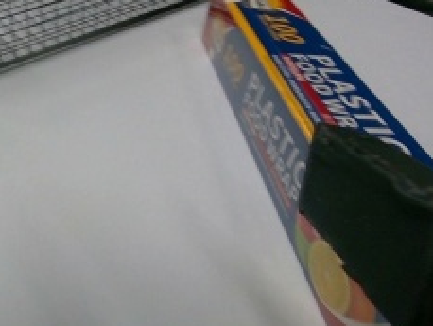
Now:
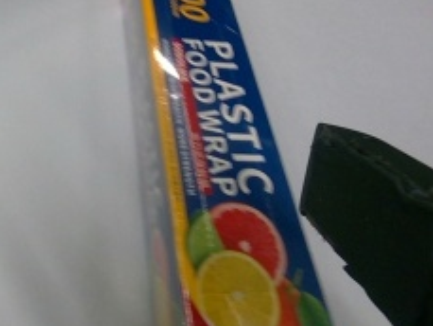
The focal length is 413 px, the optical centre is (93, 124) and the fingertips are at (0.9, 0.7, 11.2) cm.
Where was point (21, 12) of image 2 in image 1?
[126, 60]
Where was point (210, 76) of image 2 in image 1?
[322, 77]
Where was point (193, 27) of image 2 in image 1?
[294, 46]
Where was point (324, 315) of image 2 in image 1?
out of view
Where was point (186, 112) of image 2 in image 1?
[312, 100]
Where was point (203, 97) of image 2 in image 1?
[322, 91]
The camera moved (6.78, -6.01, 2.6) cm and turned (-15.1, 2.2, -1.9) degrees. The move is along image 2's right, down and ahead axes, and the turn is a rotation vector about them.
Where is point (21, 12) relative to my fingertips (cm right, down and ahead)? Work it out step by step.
Same point in image 1: (126, 60)
Lens distortion: small
With the camera's turn undone = (126, 60) rotated by (15.1, -2.2, 1.9) degrees = (116, -58)
Shift in x = 116 - 21 = 95 px
Pixels from centre = 116 - 93 = 23 px
Depth = (focal length × move right - pixels from centre × move ahead) / shift = (413 × 6.78 - 23 × 2.6) / 95 = (2800.14 - 59.8) / 95 = 2740.34 / 95 = 28.8 cm
Right of the camera = (x - centre x) × depth / focal length = (21 - 93) × 28.8 / 413 = -5.0 cm
Down from the camera = (y - centre y) × depth / focal length = (12 - 124) × 28.8 / 413 = -7.8 cm
Offset = (right, down, depth) - fingertips = (-5.0, -7.8, 28.8) - (0.9, 0.7, 11.2) = (-5.9, -8.5, 17.6) cm
Would the fingertips close on that exact spot? no
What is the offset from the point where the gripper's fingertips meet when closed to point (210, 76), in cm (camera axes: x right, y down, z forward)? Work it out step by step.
Same point in image 1: (322, 77)
Lens distortion: small
With the camera's turn undone = (322, 77) rotated by (15.1, -2.2, 1.9) degrees = (319, -29)
Shift in x = 319 - 210 = 109 px
Pixels from centre = 319 - 93 = 226 px
Depth = (focal length × move right - pixels from centre × move ahead) / shift = (413 × 6.78 - 226 × 2.6) / 109 = (2800.14 - 587.6) / 109 = 2212.54 / 109 = 20.3 cm
Right of the camera = (x - centre x) × depth / focal length = (210 - 93) × 20.3 / 413 = 5.8 cm
Down from the camera = (y - centre y) × depth / focal length = (76 - 124) × 20.3 / 413 = -2.4 cm
Offset = (right, down, depth) - fingertips = (5.8, -2.4, 20.3) - (0.9, 0.7, 11.2) = (4.9, -3.1, 9.1) cm
Would the fingertips close on that exact spot? no
